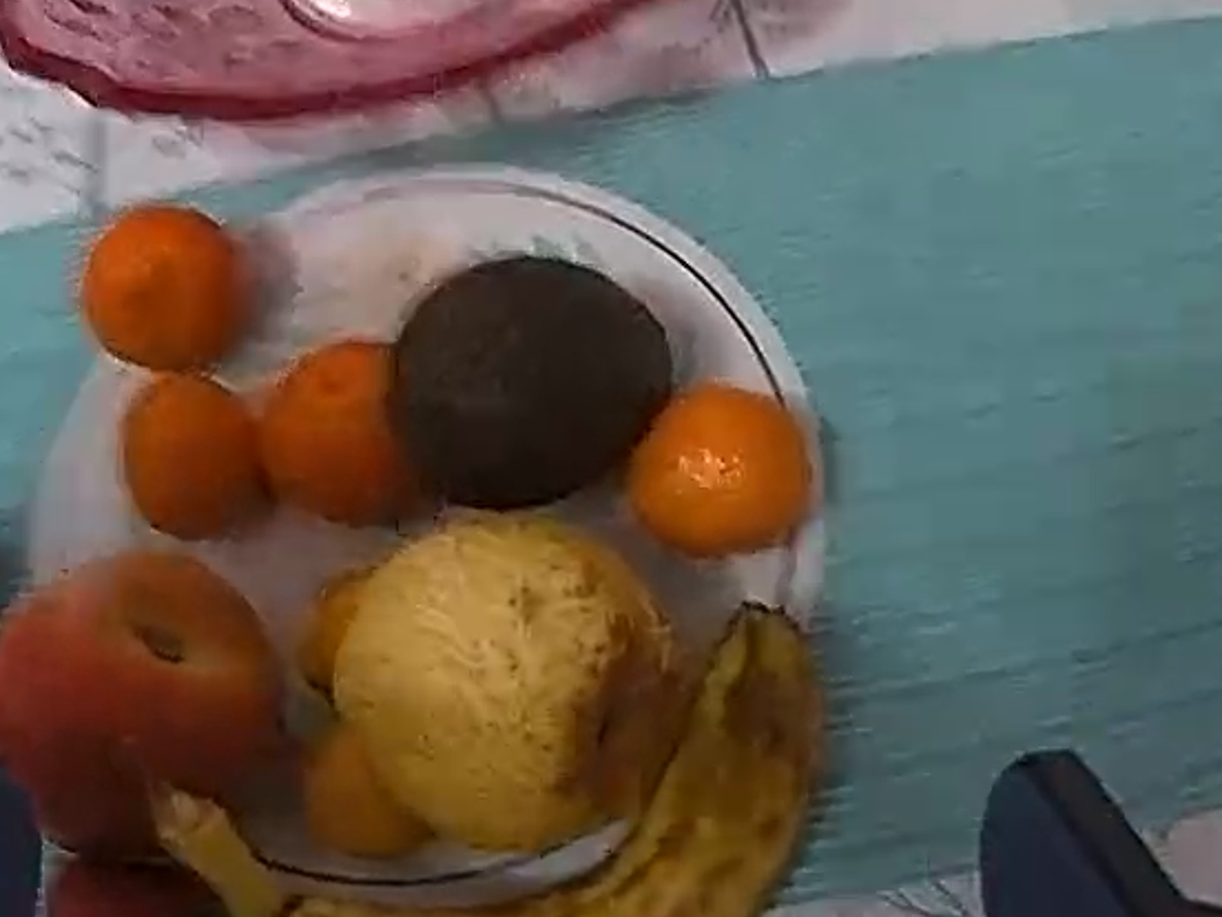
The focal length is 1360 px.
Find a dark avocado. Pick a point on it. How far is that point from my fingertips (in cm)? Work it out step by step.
Where the fingertips would meet: at (520, 765), depth ≈ 12.9 cm
Dark avocado: at (530, 382), depth ≈ 27.8 cm
Forward = object depth − fingertip depth = 27.8 − 12.9 = 14.9 cm
Right of the fingertips ≈ 0.3 cm
Down from the fingertips ≈ -3.9 cm
Total distance = √(forward² + right² + down²) = √(14.9² + 0.3² + (-3.9)²) = 15.4 cm
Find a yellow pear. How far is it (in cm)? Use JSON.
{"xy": [496, 687], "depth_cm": 23.9}
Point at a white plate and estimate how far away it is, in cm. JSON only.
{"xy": [740, 322], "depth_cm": 34.7}
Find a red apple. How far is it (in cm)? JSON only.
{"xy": [125, 665], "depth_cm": 26.5}
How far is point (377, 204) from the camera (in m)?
0.386
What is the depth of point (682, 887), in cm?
25.4
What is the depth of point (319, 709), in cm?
31.2
